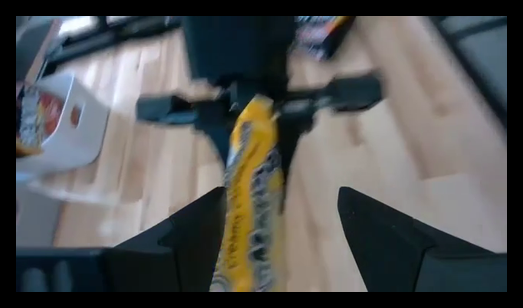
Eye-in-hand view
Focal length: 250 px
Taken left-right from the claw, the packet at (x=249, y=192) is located 1.8 centimeters to the left.
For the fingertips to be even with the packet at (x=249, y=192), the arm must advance 3.6 centimeters.
